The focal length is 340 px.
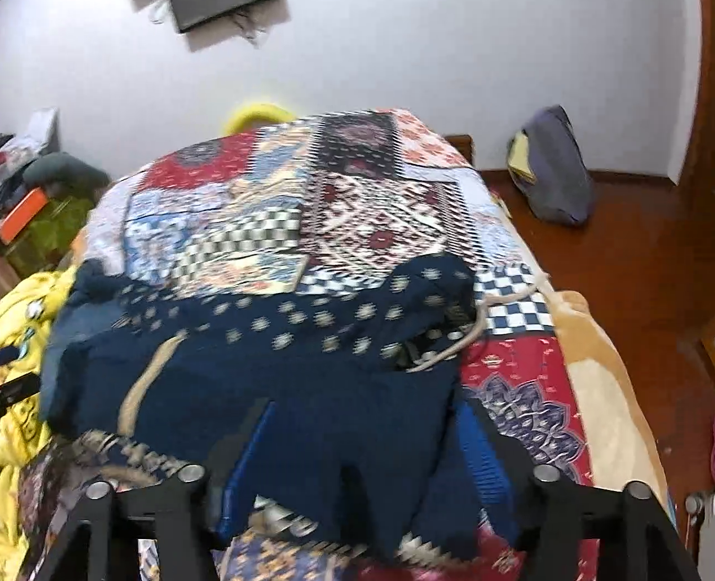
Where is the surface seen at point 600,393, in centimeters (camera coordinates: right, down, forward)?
(19.7, 7.8, 21.5)

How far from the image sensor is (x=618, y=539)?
0.150 ft

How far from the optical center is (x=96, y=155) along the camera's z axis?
3.991 feet

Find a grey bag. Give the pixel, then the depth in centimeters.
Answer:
(558, 176), 108.4 centimeters

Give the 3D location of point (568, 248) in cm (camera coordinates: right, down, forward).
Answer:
(76.9, -17.0, 107.2)

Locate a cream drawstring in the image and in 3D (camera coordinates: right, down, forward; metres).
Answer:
(481, 318), at (0.098, 0.021, 0.255)

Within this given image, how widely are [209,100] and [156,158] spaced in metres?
0.390

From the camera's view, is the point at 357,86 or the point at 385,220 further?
the point at 357,86

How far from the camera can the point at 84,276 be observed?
44.0cm

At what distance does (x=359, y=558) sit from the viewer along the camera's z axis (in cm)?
16.2

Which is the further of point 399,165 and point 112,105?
point 112,105

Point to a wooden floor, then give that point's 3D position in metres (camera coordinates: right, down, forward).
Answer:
[623, 244], at (1.061, -0.215, 1.053)

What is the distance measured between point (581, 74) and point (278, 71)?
124.0cm

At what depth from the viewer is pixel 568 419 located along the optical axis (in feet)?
0.651

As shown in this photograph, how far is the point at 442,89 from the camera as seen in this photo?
3.759 feet

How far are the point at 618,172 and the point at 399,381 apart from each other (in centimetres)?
184.2

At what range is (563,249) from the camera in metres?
1.072

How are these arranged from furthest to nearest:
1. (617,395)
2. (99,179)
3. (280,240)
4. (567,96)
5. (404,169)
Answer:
(99,179), (567,96), (404,169), (280,240), (617,395)

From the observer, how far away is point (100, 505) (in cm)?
5.0

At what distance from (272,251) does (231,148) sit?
38.1cm
